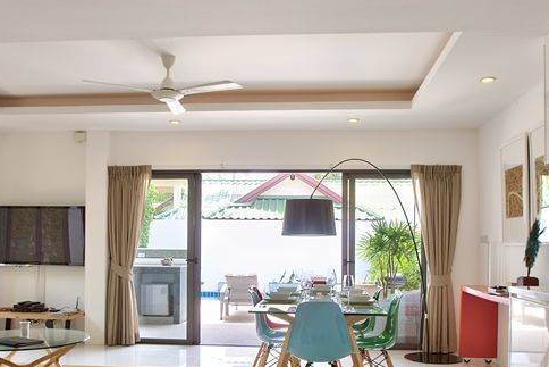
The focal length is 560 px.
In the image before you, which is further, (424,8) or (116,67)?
(116,67)

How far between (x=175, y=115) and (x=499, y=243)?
354cm

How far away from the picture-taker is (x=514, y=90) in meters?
4.93

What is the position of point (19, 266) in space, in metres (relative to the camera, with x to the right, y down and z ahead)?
(-3.10, 1.03, 6.77)

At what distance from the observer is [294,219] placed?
529 centimetres

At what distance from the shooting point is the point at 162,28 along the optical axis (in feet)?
11.8

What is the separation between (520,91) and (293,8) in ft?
8.60

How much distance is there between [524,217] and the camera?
15.9ft

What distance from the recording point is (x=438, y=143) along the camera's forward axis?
21.1 ft

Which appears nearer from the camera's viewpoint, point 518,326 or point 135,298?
point 518,326

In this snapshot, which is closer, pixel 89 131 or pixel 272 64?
pixel 272 64

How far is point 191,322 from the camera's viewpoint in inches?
260

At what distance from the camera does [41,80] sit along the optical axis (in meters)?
5.50

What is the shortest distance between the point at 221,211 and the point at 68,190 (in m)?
2.04

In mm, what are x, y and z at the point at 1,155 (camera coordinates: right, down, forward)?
(-3341, -321, 6969)

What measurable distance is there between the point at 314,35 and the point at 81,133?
12.2 feet

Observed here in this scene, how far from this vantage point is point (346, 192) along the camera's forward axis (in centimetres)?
662

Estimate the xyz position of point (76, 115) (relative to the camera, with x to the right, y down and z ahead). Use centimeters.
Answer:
(-209, -69, 606)

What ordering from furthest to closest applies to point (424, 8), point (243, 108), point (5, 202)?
point (5, 202)
point (243, 108)
point (424, 8)

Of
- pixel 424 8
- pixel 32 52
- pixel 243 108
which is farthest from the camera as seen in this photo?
pixel 243 108

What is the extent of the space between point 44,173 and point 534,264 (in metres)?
5.53

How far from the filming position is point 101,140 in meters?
6.72

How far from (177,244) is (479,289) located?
3466mm
